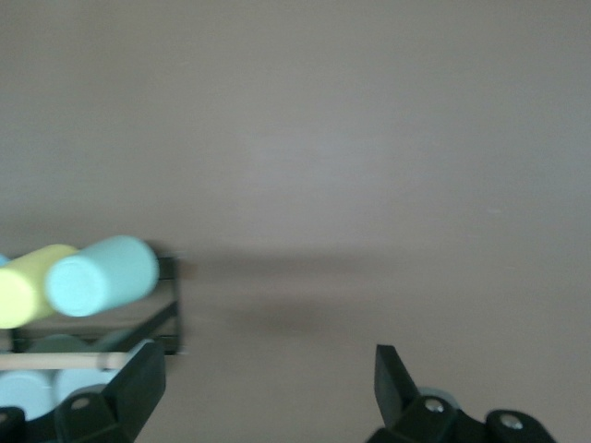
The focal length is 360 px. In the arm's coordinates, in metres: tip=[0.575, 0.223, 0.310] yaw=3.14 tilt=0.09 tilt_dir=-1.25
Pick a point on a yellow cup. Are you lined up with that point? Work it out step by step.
Yellow cup: at (23, 300)
Spot straight below the gripper: (294, 260)
Error right in the picture ~ -0.237 m
Error up in the picture ~ -0.011 m
Picture right, in the arm's axes = (cos(yaw), sin(yaw)) = (cos(3.14), sin(3.14)) = (-1.000, 0.002)
Picture up, in the arm's axes = (-sin(yaw), cos(yaw)) = (-0.002, -1.000)
Move = error right * picture right + error up * picture up = -0.237 * (-1.000, 0.002) + (-0.011) * (-0.002, -1.000) = (0.237, 0.011) m
New position = tip + move = (0.575, 0.223) + (0.237, 0.011) = (0.812, 0.234) m
Distance to move = sqrt(0.237**2 + 0.011**2) = 0.237 m
Lined up (within 0.02 m)? 0.237 >= 0.02, so no
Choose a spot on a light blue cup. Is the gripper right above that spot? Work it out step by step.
Light blue cup: at (109, 274)
Spot straight below the gripper: (294, 260)
Error right in the picture ~ -0.173 m
Error up in the picture ~ 0.007 m, ignoring height (the point only appears below the landing spot because of the viewpoint)
Picture right, in the arm's axes = (cos(yaw), sin(yaw)) = (cos(3.14), sin(3.14)) = (-1.000, 0.002)
Picture up, in the arm's axes = (-sin(yaw), cos(yaw)) = (-0.002, -1.000)
Move = error right * picture right + error up * picture up = -0.173 * (-1.000, 0.002) + 0.007 * (-0.002, -1.000) = (0.173, -0.007) m
New position = tip + move = (0.575, 0.223) + (0.173, -0.007) = (0.748, 0.216) m
Distance to move = sqrt(0.173**2 + (-0.007)**2) = 0.173 m
Lined up (within 0.02 m)? 0.173 >= 0.02, so no
